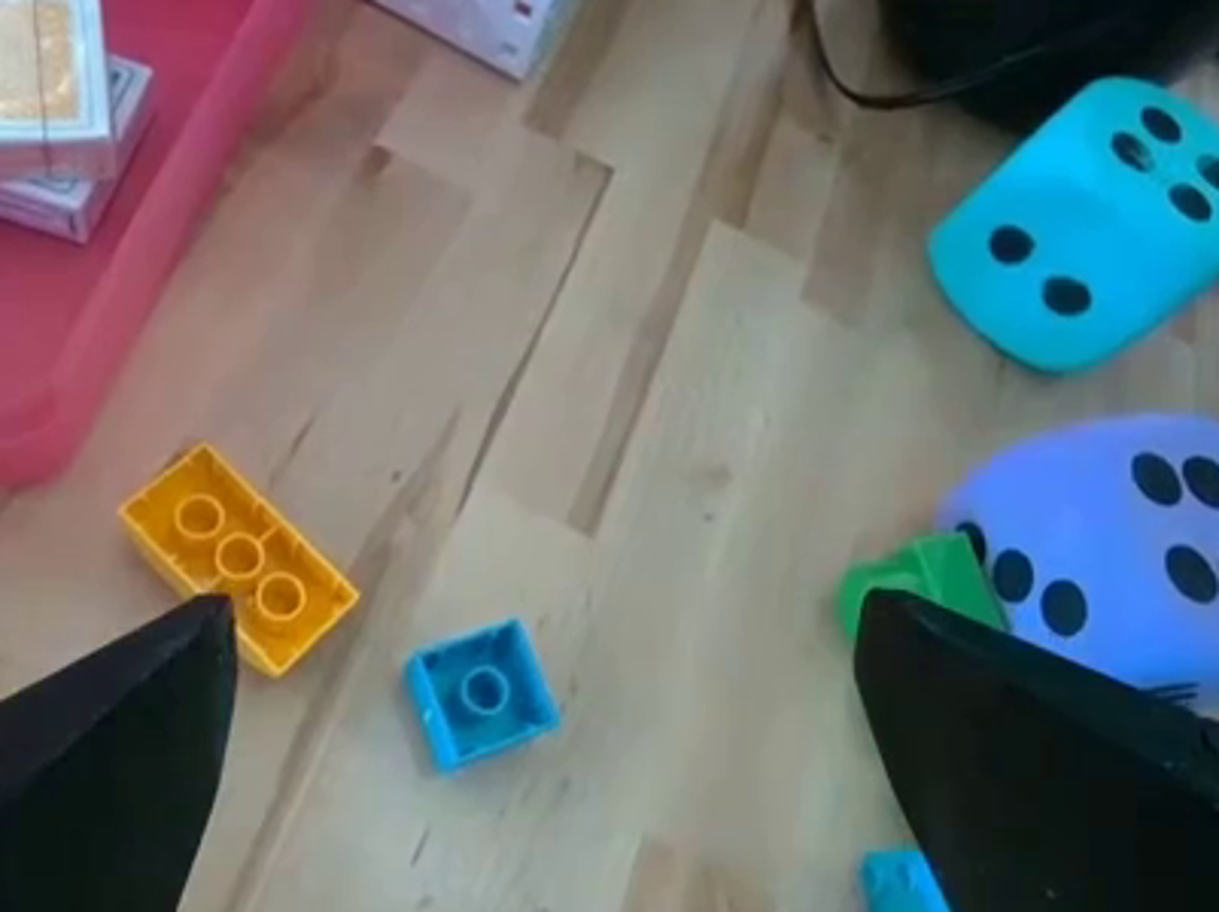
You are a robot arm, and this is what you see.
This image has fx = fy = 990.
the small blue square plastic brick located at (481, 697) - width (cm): 3.6
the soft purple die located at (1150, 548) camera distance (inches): 10.7
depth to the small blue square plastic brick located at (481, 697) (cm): 27.9
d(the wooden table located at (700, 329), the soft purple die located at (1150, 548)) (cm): 16.0
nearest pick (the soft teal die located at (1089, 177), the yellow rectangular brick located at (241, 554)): yellow rectangular brick
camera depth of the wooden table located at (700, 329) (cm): 37.0
